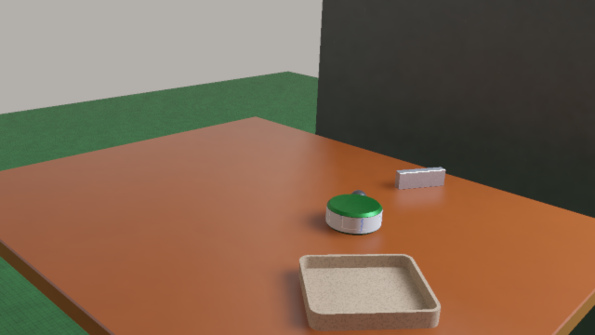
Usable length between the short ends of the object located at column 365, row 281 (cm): 14.1
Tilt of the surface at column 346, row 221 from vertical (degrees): 0
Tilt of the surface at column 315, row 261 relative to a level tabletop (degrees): 90
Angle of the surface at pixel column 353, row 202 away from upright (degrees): 90
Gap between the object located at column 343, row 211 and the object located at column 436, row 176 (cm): 13.7
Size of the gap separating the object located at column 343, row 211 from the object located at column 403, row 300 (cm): 9.5
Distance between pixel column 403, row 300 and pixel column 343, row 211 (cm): 19.7
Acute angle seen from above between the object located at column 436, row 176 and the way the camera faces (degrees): 71
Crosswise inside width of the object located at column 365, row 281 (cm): 12.6
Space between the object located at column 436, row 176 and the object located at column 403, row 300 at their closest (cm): 29.0
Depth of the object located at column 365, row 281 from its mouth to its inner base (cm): 1.8
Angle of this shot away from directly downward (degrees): 70
